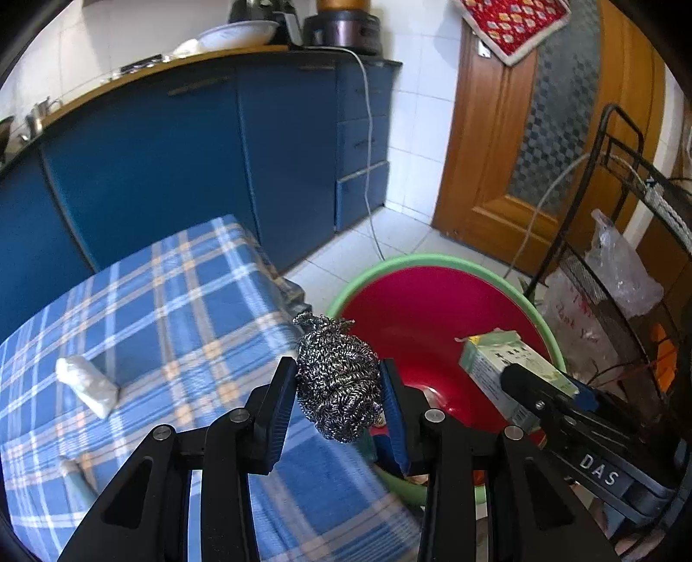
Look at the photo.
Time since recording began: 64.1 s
Prompt: Tell me the distance from the viewpoint to point x=295, y=269. [inches] Digits only.
Response: 40.7

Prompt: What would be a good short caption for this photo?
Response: Robot grippers at work in a kitchen

Prompt: Which is farther out, point x=235, y=407 or the coiled steel-wool scourer at x=340, y=381?
Response: point x=235, y=407

Prompt: Distance, the coiled steel-wool scourer at x=340, y=381 to point x=295, y=269? [inches] Digits only.
Response: 37.6

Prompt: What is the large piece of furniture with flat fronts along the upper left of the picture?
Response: A kitchen cabinet unit

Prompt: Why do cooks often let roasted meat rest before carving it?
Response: Resting helps the meat hold on to more of its juices when it is cut.

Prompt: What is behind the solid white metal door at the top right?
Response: The door at the top right is brown wood with a patterned glass panel, not white metal, and what is behind it can't be seen.

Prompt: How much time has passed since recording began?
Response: 64.1 seconds have passed since recording began.

